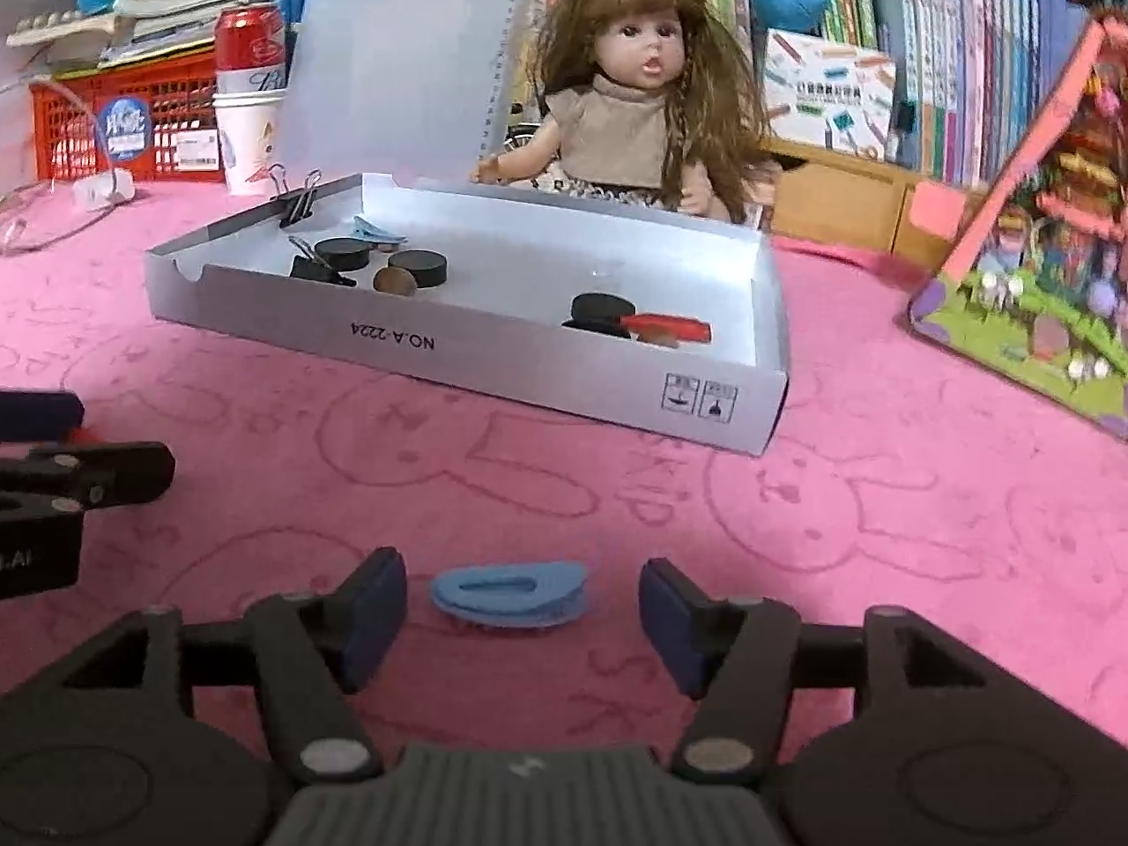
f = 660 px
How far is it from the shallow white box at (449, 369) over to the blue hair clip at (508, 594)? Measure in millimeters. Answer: 120 mm.
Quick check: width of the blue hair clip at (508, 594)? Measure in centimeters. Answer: 1.7 cm.
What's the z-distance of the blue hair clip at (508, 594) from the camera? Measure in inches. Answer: 6.4 in.
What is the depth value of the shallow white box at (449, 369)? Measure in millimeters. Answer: 261 mm.
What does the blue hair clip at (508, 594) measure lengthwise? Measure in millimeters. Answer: 40 mm.
